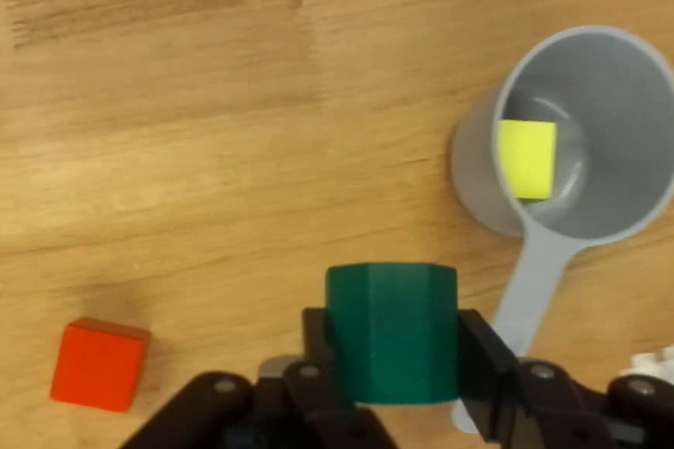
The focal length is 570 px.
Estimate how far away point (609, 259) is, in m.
0.296
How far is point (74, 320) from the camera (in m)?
0.258
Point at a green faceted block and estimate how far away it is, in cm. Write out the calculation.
Position in the image: (389, 299)
Edges: (391, 263), (392, 403)
Size in the image = √((392 - 391)² + (403 - 263)²) = 140 px
Real size ≈ 3.7 cm
Depth = focal length · real size / size in the image = 570 · 3.7 / 140 = 15.1 cm
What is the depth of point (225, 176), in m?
0.264
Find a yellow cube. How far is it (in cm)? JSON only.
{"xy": [526, 137], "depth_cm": 24.6}
